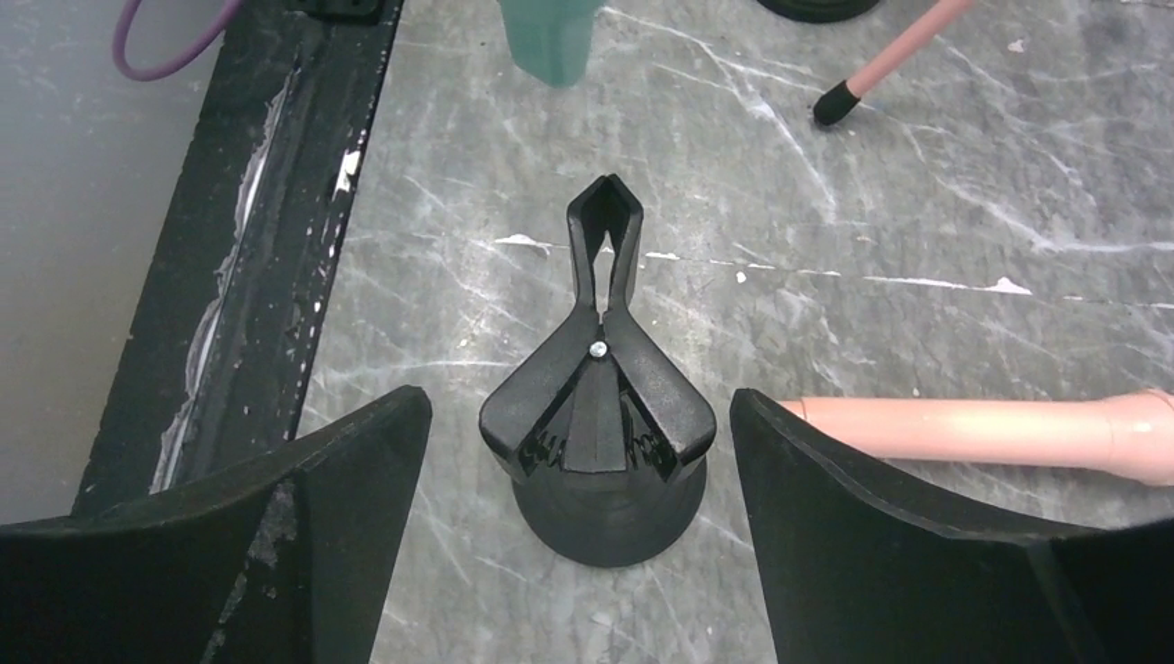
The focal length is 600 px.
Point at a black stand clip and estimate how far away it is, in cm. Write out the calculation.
Location: (597, 415)
Opposite edges: (481, 418), (664, 354)
Size in pixels = sqrt((664 - 481)^2 + (418 - 354)^2) = 194 px
True size: about 4.3 cm
Distance = focal length * true size / size in pixels = 600 * 4.3 / 194 = 13.3 cm
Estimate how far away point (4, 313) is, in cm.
37.9
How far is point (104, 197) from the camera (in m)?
0.40
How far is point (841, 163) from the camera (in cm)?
39.0
